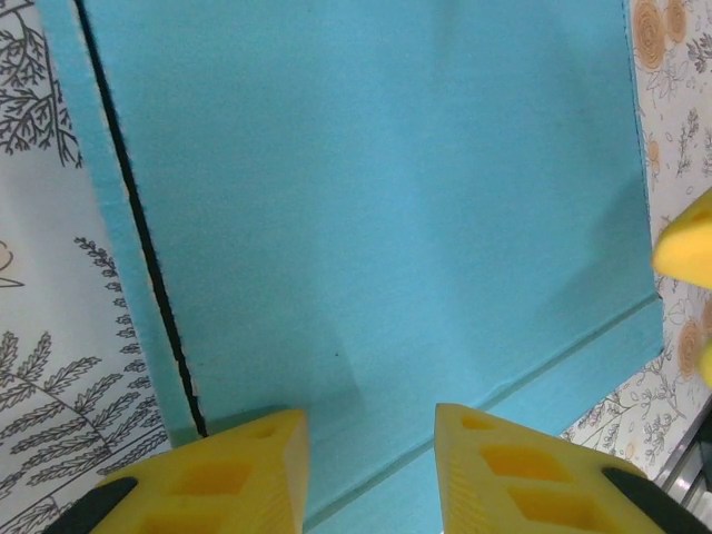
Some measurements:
distance pixel 524,66 and the dark slit at 141,228
In centimeters, please. Tell me briefly.
=> Straight line: 12.6 centimetres.
Give the depth of the dark slit at 141,228 relative to the camera. In centimeters, please. Answer in a sentence.
=> Its depth is about 7.9 centimetres.
Please compute the straight-line distance between pixel 669,377 and pixel 128,326. In centimeters, please. Tell me briefly.
=> Roughly 31.1 centimetres.
Give me the direct distance from pixel 545,130 to pixel 105,472. In centimeters, please. Tell me briefly.
=> Somewhere around 16.1 centimetres.
How far does pixel 524,66 lie from the point of view of this shot, in centimeters? Tell me briefly.
=> Close to 14.0 centimetres.
